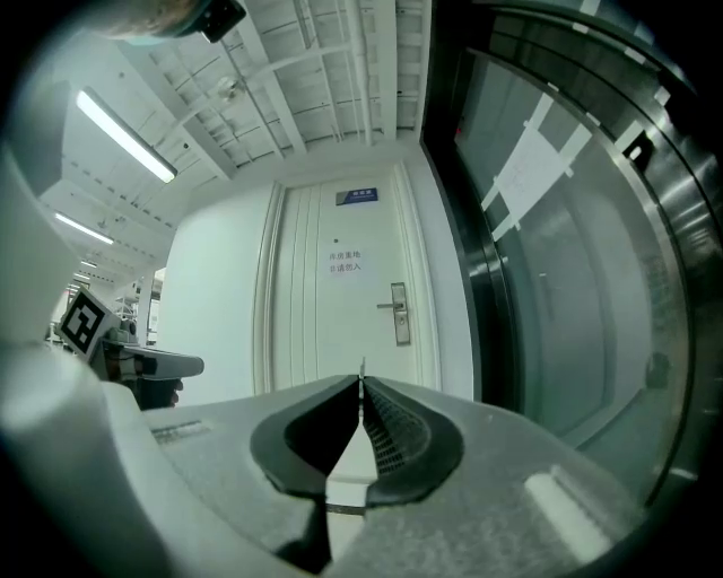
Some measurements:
I want to know how far pixel 247,193 is from the camera. Report lengths in mm. Reply in plain English.
Maybe 1208mm.
Measure pixel 419,330 to pixel 247,193, straight line. Report lengths in mm. Reply in plain English.
1696mm
Please tell me the depth of pixel 446,239 as seen from the camera. Report lengths in mm. Reply in plain English.
Roughly 920mm.
Give the depth of pixel 419,330 relative to the camera. Report lengths in mm. Reply in plain English.
813mm from the camera.
Pixel 305,251 — depth? Report lengths in mm. Reply in plain English.
Roughly 1036mm from the viewpoint.
Find the depth of pixel 407,336. Report lengths in mm. Reply in plain English.
844mm, roughly.
Tell me: pixel 237,282 or pixel 468,216, which is nearer the camera? Reply in plain English.
It looks like pixel 468,216 is nearer.
